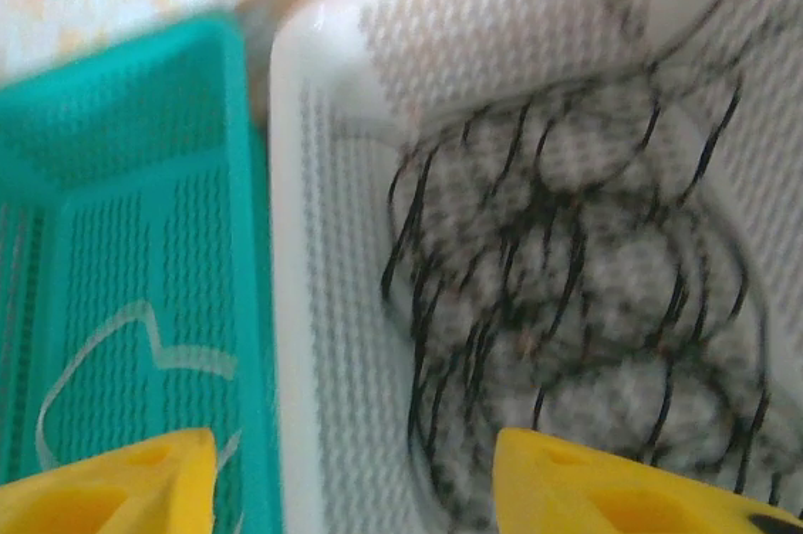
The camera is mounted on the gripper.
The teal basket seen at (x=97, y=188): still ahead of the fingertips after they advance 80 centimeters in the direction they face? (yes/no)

No.

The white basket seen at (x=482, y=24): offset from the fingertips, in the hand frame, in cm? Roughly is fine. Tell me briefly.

Travel 8 centimeters right, 5 centimeters up and 28 centimeters forward.

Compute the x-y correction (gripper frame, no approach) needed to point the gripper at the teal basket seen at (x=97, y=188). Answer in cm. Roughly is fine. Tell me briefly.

Move 21 centimeters left and 8 centimeters down.

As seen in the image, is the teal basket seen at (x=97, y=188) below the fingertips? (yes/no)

No.

